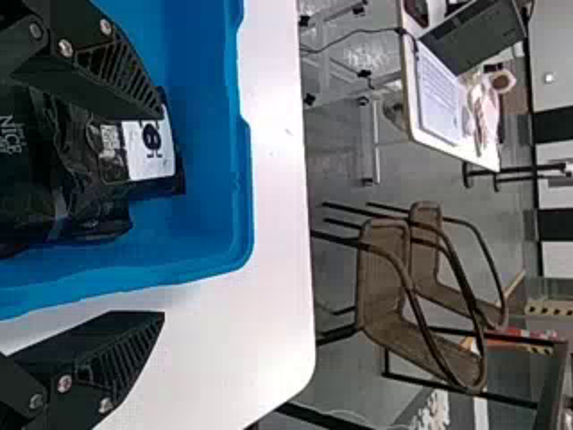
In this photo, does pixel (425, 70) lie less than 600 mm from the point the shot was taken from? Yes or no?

No

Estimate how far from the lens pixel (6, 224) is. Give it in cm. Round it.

23 cm

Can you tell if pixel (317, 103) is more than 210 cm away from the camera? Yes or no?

No

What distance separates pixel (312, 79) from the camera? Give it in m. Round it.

1.89 m

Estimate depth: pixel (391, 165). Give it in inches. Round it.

101 in

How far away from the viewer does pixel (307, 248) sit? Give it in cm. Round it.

50 cm

